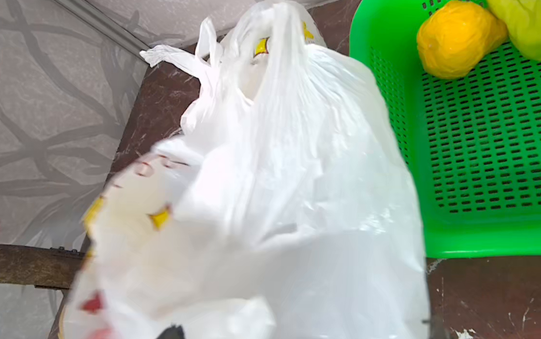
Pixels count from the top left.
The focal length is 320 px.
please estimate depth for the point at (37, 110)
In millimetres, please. 703
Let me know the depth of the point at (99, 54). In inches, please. 30.7
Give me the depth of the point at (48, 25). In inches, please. 27.7
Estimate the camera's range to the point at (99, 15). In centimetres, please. 74.9
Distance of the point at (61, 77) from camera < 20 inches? nope
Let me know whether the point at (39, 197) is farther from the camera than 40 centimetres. yep
